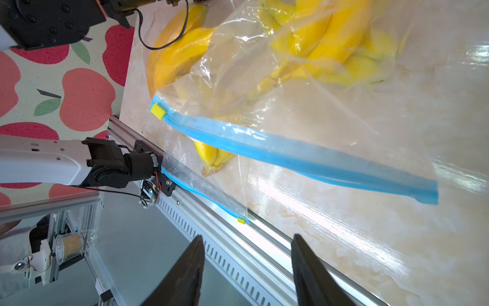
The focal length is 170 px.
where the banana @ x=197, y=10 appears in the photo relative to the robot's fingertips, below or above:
above
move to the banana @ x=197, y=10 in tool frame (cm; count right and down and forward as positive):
-9.0, -15.6, +31.2
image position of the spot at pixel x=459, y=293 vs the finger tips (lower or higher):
lower
